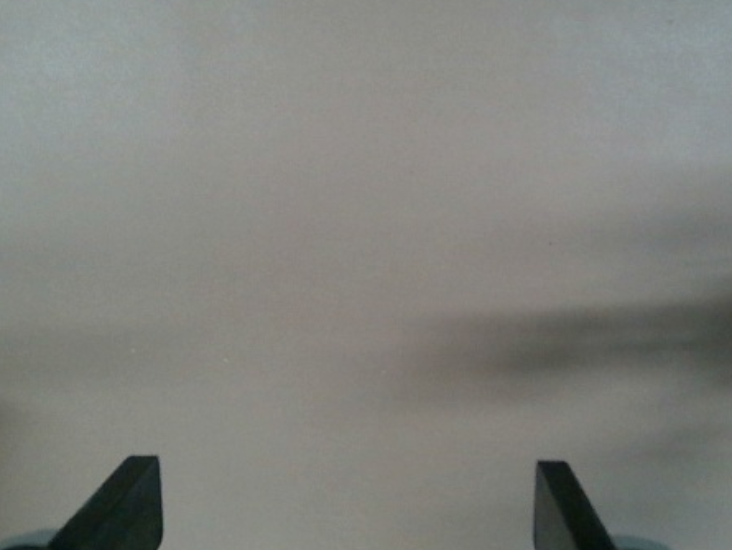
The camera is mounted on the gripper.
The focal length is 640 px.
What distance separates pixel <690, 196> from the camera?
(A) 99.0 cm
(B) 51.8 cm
(B) 51.8 cm
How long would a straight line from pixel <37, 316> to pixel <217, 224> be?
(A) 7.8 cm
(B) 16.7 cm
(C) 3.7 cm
(B) 16.7 cm
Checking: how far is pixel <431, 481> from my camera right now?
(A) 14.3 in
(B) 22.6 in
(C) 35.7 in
(B) 22.6 in
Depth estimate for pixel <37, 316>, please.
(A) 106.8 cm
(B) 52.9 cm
(B) 52.9 cm
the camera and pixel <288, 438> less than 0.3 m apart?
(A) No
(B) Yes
(A) No
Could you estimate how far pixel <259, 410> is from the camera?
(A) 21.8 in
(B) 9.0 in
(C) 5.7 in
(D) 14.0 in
(A) 21.8 in
